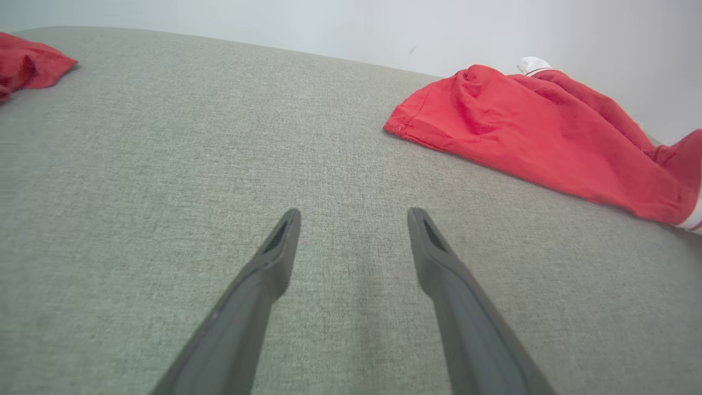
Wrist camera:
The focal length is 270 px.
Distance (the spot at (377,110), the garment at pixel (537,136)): 17.0 cm
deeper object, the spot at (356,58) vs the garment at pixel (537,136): the spot at (356,58)
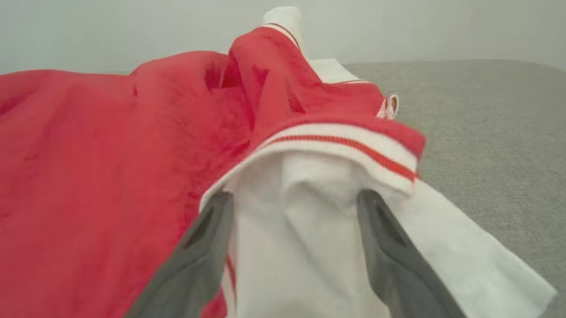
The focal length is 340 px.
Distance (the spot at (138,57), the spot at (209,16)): 13.0 cm
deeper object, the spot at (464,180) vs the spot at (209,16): the spot at (209,16)
